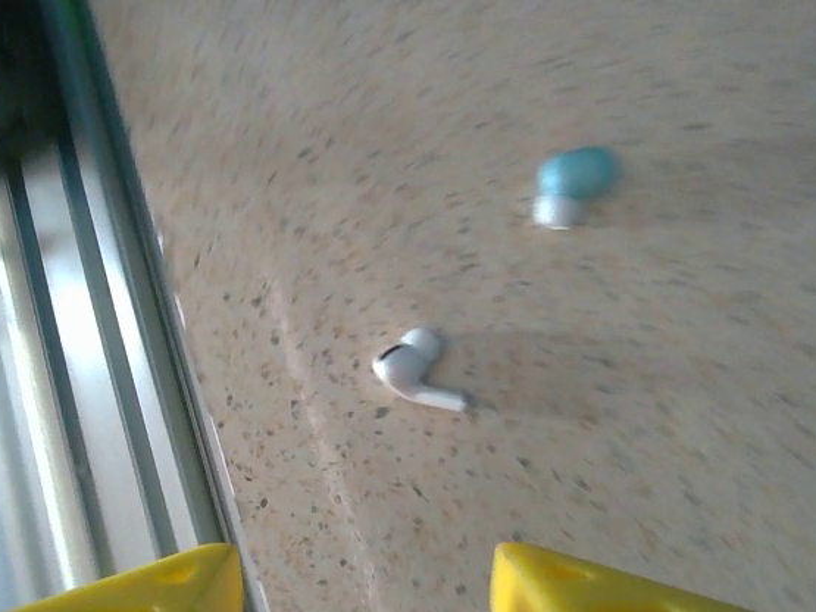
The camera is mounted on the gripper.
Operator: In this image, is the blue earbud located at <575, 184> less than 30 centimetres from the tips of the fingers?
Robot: Yes
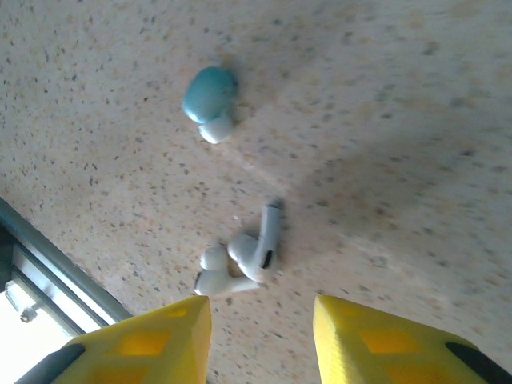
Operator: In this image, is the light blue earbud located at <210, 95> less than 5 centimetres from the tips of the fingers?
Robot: No
